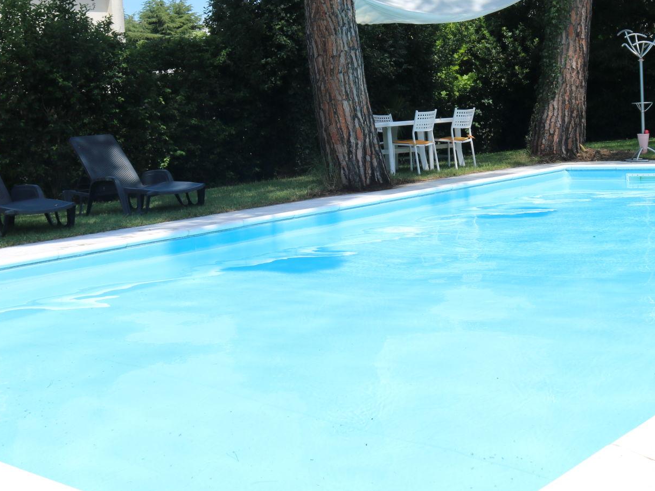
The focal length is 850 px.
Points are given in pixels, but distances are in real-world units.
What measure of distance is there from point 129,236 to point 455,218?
3568 mm

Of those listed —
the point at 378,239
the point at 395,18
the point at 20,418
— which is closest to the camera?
the point at 20,418

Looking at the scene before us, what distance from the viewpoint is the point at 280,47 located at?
41.1 ft

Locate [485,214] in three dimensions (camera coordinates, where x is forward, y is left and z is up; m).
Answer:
(9.35, -1.74, 0.35)

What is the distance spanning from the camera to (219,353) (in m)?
4.75

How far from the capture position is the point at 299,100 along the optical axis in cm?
1289

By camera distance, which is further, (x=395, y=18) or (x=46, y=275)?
(x=395, y=18)

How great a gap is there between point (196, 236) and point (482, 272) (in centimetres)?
267

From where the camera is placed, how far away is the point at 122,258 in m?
7.11

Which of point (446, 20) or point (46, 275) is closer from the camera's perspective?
point (46, 275)

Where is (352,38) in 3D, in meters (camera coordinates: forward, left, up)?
(9.92, -0.29, 2.45)

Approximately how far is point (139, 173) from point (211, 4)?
3360mm

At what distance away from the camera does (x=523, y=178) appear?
36.9ft

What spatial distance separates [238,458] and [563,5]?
36.4 feet

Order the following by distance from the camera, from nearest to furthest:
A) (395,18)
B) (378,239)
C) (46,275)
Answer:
(46,275)
(378,239)
(395,18)

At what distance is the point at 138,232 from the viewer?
7662mm

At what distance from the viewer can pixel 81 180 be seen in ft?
33.2

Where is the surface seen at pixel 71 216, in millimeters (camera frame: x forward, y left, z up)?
(8286, 2485, 288)

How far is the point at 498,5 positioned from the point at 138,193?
6.50 meters

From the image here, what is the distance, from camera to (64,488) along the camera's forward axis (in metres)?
2.53

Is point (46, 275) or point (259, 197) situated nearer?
point (46, 275)

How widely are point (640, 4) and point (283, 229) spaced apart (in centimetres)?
1180

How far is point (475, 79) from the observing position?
606 inches
